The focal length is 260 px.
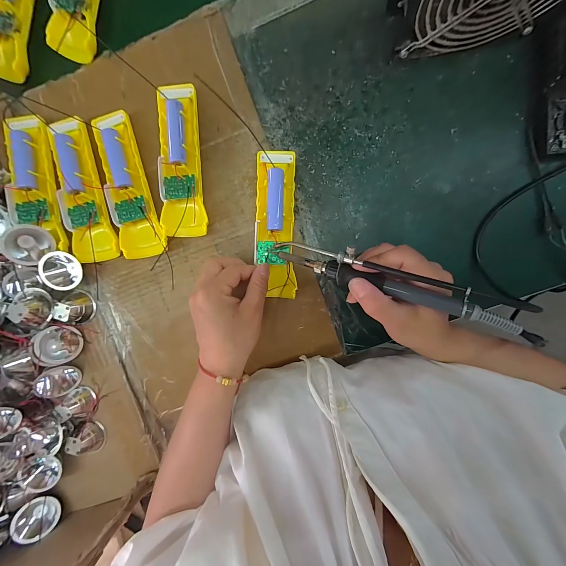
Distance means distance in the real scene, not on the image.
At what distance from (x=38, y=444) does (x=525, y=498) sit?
1.448ft

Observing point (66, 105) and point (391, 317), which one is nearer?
point (391, 317)

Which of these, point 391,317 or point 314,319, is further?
point 314,319

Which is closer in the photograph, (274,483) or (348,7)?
(274,483)

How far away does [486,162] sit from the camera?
0.279m

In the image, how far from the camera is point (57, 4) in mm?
273

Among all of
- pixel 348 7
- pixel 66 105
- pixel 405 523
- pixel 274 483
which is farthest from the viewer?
pixel 66 105

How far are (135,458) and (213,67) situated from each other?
0.458 m

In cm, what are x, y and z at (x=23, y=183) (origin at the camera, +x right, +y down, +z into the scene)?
(-27.8, -10.6, 27.9)

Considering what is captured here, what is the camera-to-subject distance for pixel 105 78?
0.295m

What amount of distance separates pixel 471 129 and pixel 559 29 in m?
0.092

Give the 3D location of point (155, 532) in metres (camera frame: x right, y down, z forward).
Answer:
(-0.104, 0.203, 0.212)

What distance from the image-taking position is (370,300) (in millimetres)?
215

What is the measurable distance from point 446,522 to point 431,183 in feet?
0.958

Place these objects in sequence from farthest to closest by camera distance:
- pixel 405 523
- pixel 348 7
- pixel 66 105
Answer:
1. pixel 66 105
2. pixel 348 7
3. pixel 405 523

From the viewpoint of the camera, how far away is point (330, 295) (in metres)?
0.317

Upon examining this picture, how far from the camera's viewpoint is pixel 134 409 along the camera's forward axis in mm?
319

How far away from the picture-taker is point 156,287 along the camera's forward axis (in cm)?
32.1

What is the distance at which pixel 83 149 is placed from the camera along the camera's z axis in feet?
0.951

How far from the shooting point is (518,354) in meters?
0.248

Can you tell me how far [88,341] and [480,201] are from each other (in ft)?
1.579

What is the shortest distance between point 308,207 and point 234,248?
100mm

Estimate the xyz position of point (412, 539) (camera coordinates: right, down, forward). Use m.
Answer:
(0.070, 0.138, 0.140)
